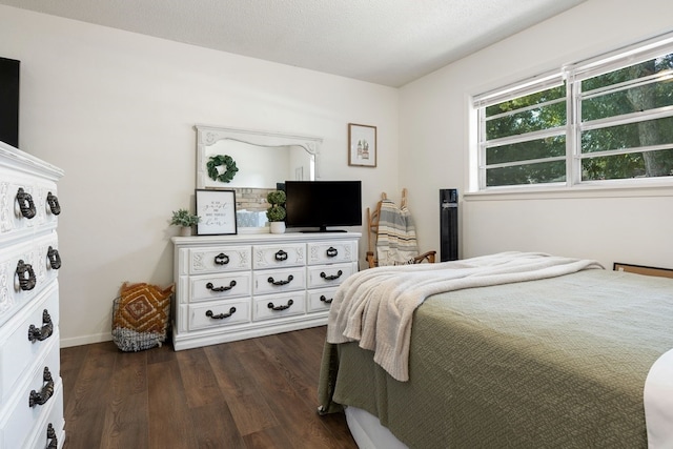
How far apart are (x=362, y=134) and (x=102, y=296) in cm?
289

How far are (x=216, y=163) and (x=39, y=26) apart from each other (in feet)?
5.05

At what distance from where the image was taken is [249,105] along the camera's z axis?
3371 mm

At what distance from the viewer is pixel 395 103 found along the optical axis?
165 inches

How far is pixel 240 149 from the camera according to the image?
3307 mm

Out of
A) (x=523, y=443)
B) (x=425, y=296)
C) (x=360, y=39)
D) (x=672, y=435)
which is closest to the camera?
(x=672, y=435)

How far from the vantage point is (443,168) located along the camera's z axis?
359 centimetres

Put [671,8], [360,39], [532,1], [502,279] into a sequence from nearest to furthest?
1. [502,279]
2. [671,8]
3. [532,1]
4. [360,39]

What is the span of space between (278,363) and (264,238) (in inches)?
39.7

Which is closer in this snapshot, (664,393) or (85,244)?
(664,393)

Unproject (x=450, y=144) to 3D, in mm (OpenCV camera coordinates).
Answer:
(1122, -786, 3504)

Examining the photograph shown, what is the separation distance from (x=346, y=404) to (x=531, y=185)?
2335 millimetres

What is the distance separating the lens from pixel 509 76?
9.79 feet

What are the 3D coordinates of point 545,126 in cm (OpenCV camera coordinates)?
(167, -78, 286)

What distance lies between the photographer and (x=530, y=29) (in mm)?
2820

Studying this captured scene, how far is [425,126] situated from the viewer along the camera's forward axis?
3.80m

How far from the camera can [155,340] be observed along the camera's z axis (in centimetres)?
267

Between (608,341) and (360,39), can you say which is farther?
(360,39)

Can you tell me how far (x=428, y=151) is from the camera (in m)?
3.77

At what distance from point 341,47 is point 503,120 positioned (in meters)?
1.59

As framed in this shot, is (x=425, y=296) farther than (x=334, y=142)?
No

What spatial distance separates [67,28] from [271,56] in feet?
5.15

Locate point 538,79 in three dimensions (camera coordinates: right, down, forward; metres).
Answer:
(1.60, -1.15, 2.82)
